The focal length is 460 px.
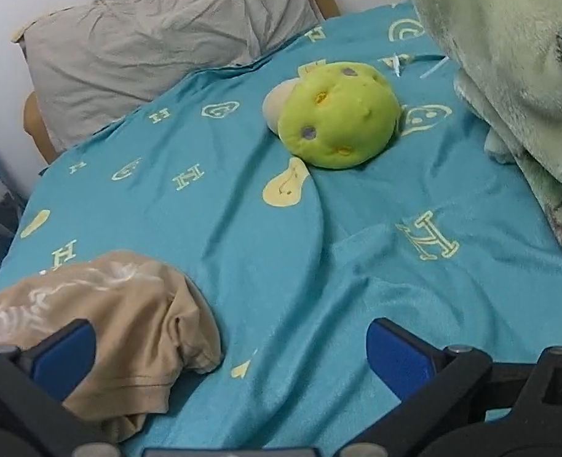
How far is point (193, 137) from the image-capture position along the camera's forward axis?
0.712 metres

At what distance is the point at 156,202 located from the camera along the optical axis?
57.7cm

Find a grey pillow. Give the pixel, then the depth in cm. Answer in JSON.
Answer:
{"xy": [163, 25], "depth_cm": 91.2}

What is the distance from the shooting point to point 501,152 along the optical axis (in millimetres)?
356

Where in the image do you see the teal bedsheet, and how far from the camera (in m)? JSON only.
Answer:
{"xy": [286, 228], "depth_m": 0.415}

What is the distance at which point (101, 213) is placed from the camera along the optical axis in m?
0.628

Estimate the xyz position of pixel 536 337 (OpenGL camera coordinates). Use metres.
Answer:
(0.157, -0.067, -0.243)

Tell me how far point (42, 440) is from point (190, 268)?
1.209ft

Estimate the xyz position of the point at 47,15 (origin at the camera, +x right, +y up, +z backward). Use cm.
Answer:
(-56.6, 53.0, -93.4)

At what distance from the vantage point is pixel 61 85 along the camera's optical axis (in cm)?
92.7

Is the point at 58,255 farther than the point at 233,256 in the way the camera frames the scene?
Yes

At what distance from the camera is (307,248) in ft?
1.231

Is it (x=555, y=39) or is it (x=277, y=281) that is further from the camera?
(x=277, y=281)

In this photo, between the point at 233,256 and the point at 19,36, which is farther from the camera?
the point at 19,36

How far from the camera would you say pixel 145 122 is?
2.954 ft

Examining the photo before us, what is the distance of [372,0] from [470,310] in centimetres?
117.5

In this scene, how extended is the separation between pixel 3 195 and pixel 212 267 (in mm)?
838

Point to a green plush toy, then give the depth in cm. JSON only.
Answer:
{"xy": [338, 117], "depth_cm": 45.6}

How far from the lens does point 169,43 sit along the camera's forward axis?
921 millimetres

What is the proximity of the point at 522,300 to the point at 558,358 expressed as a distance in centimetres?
21.2
